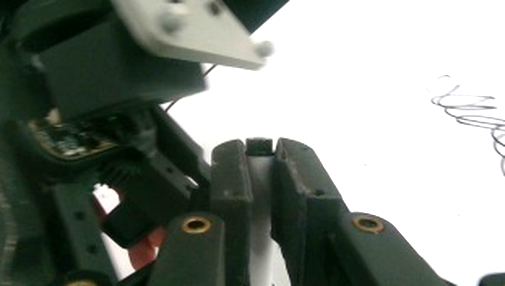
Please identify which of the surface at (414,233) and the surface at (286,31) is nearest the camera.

the surface at (414,233)

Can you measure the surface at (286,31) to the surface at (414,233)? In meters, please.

0.193 m

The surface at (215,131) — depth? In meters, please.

0.292 m

